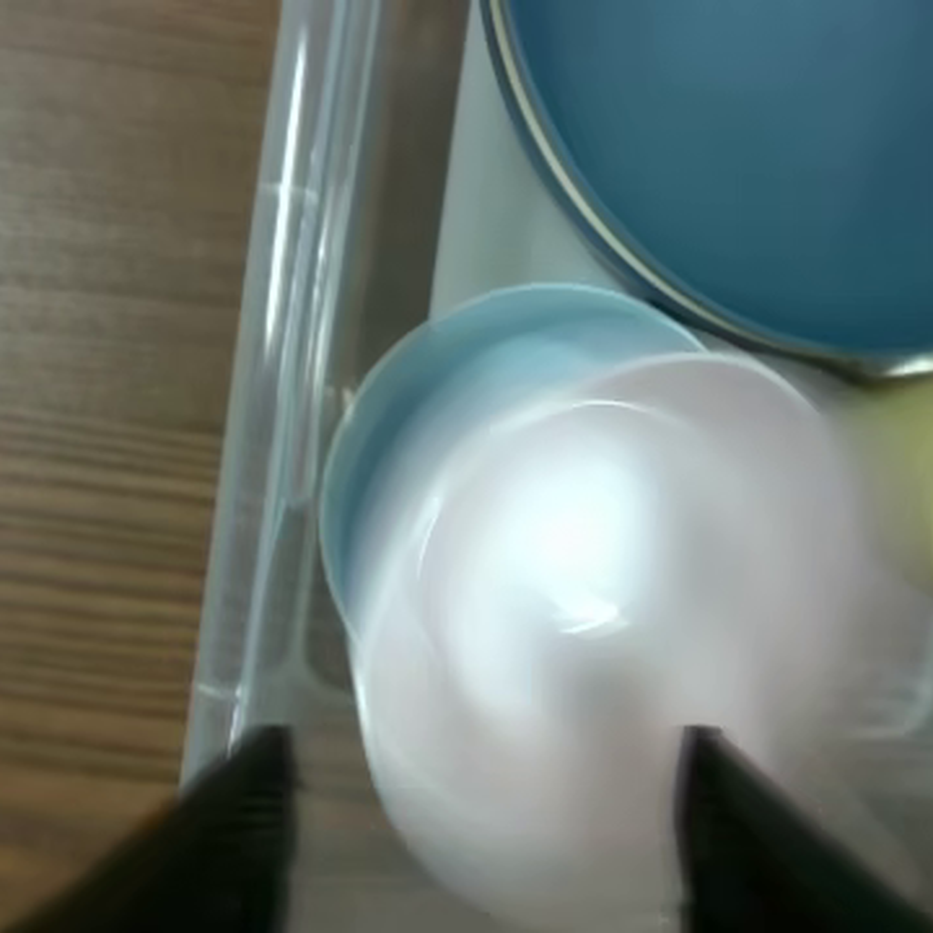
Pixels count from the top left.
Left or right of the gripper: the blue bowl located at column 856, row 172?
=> Right.
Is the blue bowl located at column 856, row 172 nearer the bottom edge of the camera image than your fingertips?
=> No.
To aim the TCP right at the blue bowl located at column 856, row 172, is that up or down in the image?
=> Up.
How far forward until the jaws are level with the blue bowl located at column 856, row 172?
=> 19.9 cm.
